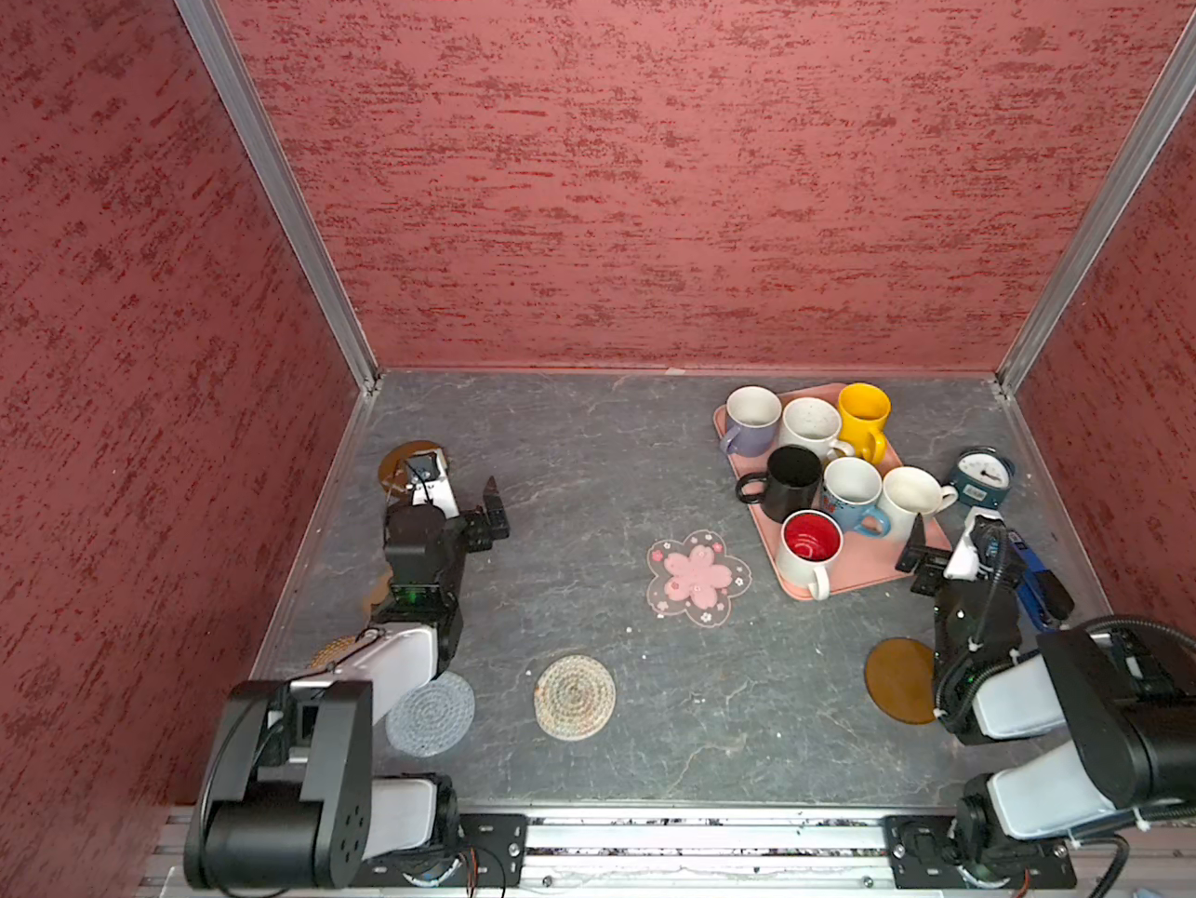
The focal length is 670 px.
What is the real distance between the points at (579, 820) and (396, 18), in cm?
98.2
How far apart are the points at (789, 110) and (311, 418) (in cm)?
87.1
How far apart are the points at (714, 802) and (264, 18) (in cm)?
108.7
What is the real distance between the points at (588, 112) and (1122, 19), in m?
0.659
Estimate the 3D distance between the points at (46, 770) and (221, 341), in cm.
49.7
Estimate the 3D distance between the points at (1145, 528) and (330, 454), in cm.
127.9
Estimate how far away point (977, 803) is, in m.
0.679
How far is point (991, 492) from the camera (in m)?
1.025
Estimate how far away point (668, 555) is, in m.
1.004
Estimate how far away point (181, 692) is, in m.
0.805
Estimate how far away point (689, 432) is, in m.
1.161
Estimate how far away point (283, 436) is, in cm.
101.2
